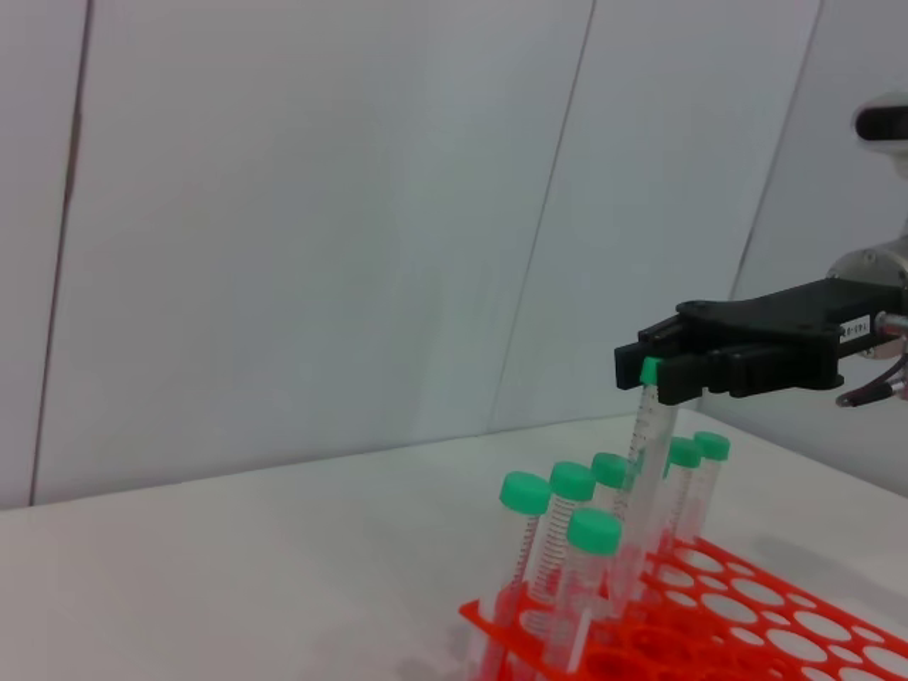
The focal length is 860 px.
Estimate the cap at <525, 495>'s real width, not how big it looks in the image.
(A) 10 mm (B) 87 mm (C) 43 mm (D) 21 mm
(D) 21 mm

